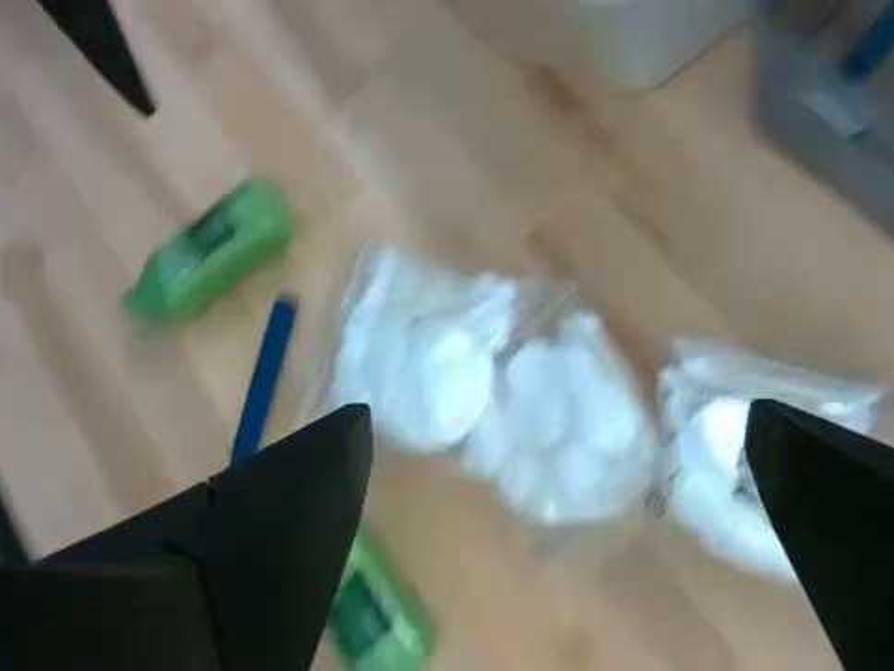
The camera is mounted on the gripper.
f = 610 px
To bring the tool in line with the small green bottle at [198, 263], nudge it left.
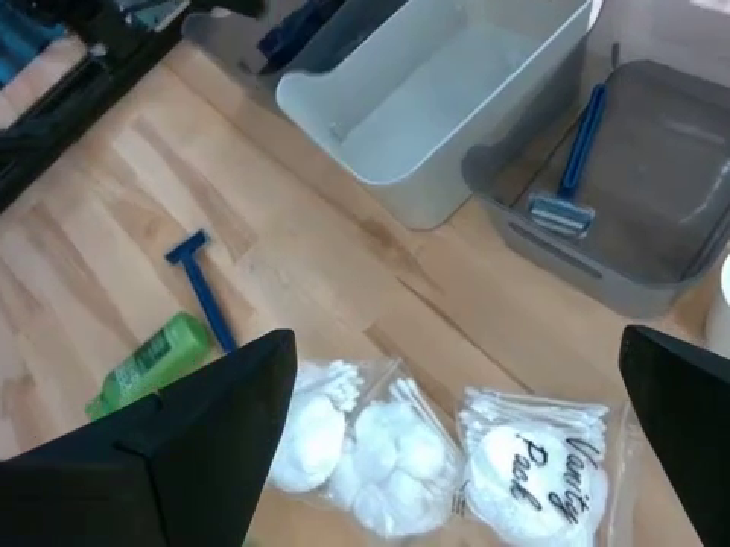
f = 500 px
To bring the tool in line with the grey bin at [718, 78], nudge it right.
